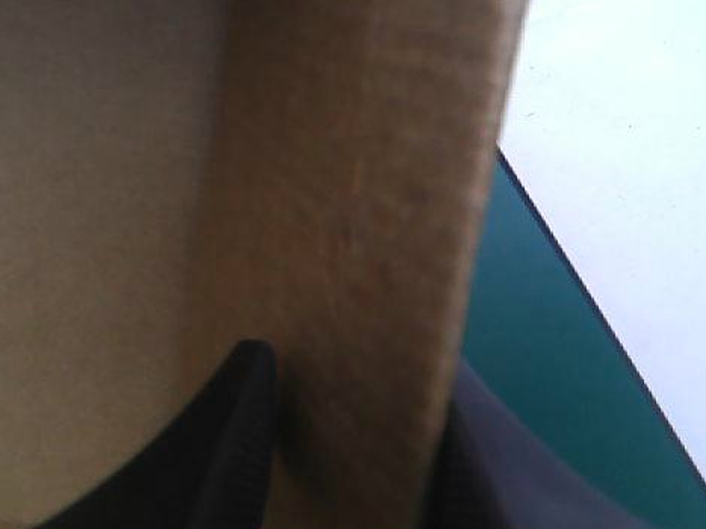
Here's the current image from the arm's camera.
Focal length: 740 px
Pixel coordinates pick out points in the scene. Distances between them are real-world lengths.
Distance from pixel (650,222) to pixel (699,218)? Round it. Roughly 0.02 metres.
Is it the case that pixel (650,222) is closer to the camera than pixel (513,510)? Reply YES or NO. NO
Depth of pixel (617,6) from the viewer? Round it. Approximately 0.27 metres.
